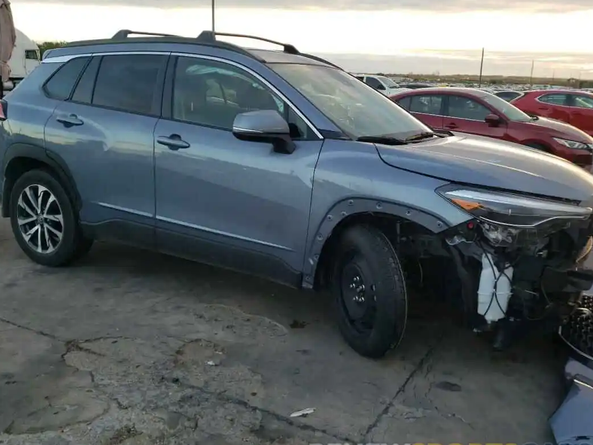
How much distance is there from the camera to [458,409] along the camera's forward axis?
10.9 ft

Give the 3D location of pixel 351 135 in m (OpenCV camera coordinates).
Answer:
(0.35, -0.55, 3.91)

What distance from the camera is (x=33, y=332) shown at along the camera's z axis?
4.15 m

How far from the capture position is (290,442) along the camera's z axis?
300 centimetres

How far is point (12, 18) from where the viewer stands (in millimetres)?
14217

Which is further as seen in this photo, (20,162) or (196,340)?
(20,162)

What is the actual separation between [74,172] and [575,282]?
146 inches

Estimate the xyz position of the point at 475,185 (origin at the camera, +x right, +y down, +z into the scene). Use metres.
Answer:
(0.98, -0.20, 3.35)

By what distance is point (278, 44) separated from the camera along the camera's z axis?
4999 mm

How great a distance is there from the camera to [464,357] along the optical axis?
394 cm

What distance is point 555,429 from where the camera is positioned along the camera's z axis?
3039 millimetres

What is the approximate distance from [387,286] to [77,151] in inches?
109

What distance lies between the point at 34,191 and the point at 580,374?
14.2 ft

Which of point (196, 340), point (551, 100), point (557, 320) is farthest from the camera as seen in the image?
point (551, 100)

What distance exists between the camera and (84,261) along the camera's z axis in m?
5.61

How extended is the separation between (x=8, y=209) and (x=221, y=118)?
2.41 m

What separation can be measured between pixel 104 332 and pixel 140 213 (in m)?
0.93

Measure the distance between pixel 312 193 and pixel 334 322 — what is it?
3.63 ft

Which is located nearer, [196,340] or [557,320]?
[557,320]

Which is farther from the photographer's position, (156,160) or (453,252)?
(156,160)

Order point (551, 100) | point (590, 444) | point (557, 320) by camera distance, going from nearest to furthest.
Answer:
point (590, 444), point (557, 320), point (551, 100)

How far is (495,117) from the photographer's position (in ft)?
36.1

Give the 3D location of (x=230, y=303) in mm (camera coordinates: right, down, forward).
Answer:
(-499, 610, 4713)
